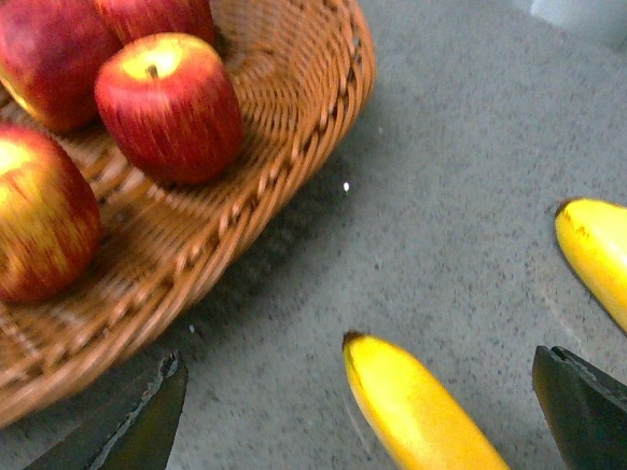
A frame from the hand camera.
To center the apple basket at x=301, y=59 on the tool axis, the gripper moves 1.6 cm left and 4.6 cm up.
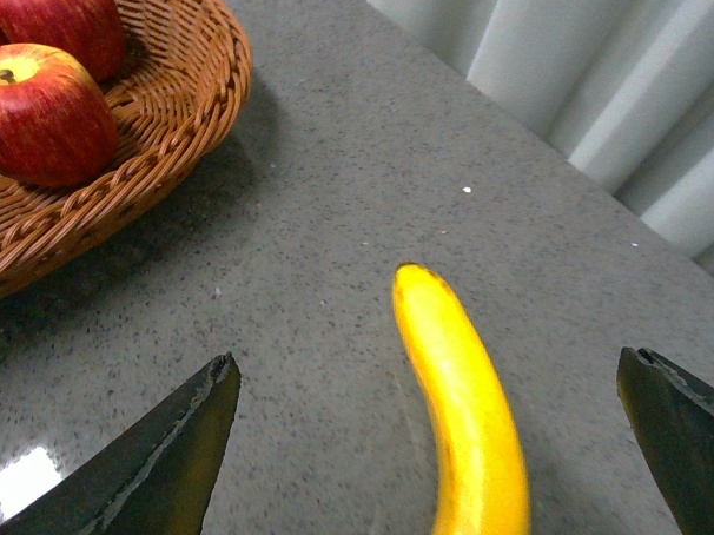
To center the apple basket at x=180, y=87 on the tool axis, the gripper moves 14.6 cm left and 0.9 cm up.
